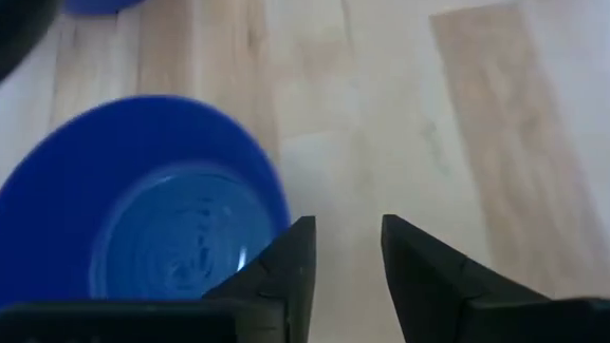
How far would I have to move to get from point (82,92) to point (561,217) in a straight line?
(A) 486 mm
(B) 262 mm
B
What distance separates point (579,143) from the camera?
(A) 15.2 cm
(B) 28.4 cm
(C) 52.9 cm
A
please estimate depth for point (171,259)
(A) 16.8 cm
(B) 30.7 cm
A
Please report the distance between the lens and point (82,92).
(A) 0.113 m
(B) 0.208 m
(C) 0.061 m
B
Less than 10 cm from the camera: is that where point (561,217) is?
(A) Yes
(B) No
B
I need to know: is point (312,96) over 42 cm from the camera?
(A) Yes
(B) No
B
